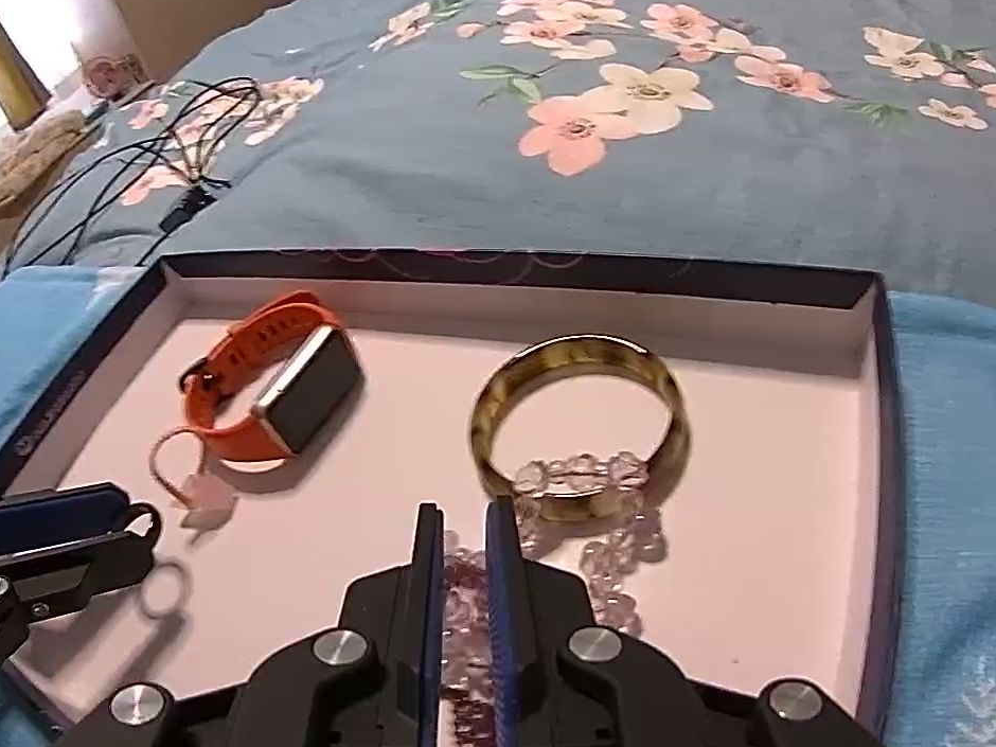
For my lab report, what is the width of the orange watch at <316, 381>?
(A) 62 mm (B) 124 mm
A
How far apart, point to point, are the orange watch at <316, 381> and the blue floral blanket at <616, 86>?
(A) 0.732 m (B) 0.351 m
B
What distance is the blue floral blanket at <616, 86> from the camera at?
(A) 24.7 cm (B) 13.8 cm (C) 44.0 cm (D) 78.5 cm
C
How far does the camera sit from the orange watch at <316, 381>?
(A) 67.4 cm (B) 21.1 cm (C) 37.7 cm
B
